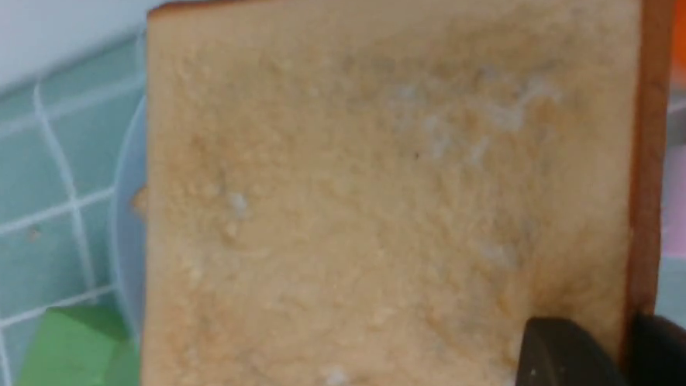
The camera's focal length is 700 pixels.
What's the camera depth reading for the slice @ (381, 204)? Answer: About 137 millimetres.
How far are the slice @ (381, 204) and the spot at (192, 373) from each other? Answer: About 61 millimetres.
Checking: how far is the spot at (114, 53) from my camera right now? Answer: About 309 millimetres.
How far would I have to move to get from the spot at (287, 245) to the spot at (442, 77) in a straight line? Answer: About 47 millimetres.
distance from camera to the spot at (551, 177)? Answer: About 120 millimetres.
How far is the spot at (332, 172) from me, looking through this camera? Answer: About 142 millimetres.
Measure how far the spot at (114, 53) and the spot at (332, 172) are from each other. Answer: About 203 millimetres.
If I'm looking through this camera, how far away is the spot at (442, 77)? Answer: About 130 millimetres.
